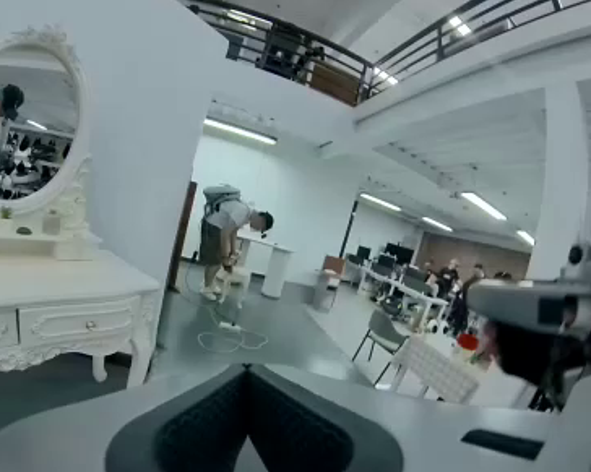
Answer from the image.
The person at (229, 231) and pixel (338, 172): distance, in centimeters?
280.6 cm
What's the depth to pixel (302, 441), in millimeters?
70 mm
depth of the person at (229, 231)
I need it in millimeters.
2529 mm
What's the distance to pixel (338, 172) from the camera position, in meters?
4.600 m
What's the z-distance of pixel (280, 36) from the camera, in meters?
2.780 m
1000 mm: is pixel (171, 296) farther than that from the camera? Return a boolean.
true
